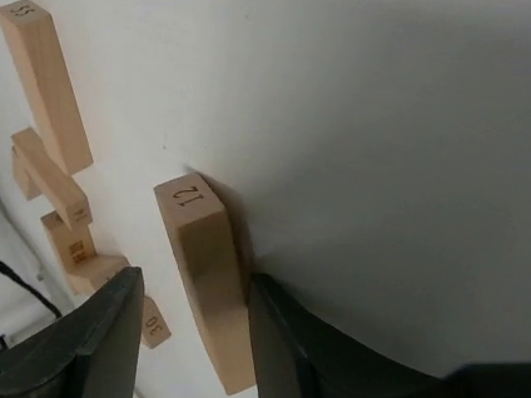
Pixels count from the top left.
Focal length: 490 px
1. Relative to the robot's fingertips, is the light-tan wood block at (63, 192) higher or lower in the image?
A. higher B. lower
A.
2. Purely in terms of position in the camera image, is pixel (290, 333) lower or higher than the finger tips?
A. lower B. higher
A.
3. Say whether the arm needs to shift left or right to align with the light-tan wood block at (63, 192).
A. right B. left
B.
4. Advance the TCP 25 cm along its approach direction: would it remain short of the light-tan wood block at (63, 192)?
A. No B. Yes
A.
